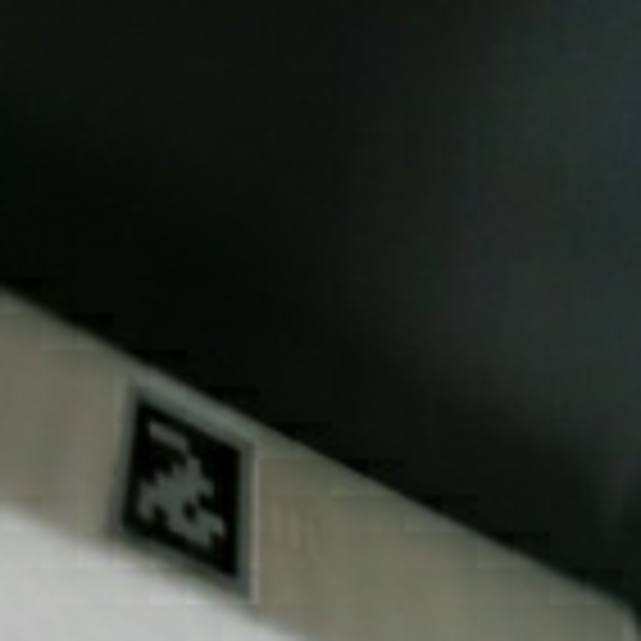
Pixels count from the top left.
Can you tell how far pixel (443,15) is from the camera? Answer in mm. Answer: That's 119mm.
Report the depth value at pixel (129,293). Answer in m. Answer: Roughly 0.132m.
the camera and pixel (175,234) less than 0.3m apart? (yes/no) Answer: Yes.
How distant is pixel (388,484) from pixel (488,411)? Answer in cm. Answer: Somewhere around 2.1cm.
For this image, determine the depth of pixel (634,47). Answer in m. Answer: 0.122m or so.
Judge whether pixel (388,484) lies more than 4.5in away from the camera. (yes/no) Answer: Yes.
